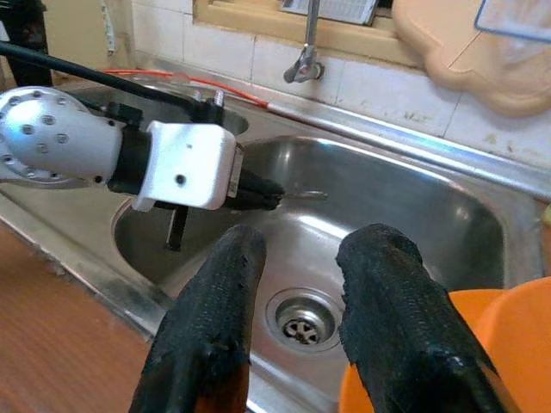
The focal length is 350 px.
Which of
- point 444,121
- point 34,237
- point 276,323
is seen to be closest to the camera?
point 34,237

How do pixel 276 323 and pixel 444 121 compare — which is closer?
pixel 276 323

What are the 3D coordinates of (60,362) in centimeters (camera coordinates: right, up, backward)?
(-11.7, -8.8, -19.0)

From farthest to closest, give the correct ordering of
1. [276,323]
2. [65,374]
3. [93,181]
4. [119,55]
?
[119,55], [276,323], [93,181], [65,374]

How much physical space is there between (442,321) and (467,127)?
20.79 inches

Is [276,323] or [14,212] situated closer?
[14,212]

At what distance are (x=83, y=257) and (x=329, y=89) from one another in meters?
0.481

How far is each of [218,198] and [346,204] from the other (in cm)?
37.2

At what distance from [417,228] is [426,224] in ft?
0.053

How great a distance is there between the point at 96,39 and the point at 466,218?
0.799 metres

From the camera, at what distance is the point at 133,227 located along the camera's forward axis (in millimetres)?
341

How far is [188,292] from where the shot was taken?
2.74 inches

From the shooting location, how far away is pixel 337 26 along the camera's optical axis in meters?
0.571

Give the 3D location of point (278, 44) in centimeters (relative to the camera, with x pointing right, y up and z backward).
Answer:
(0.7, 28.6, -62.5)

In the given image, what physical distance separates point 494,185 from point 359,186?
178 millimetres

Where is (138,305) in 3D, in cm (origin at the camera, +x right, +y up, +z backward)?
(-8.8, -6.7, -22.4)

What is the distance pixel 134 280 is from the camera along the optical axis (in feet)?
0.802

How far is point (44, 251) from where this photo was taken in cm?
25.4

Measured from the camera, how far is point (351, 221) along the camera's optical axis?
55.5 centimetres

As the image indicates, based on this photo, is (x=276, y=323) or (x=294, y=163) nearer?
(x=276, y=323)

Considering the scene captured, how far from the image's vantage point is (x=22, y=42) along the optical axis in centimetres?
57.1

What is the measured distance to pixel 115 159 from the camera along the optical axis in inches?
8.47

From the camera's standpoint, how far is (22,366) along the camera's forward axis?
0.186m
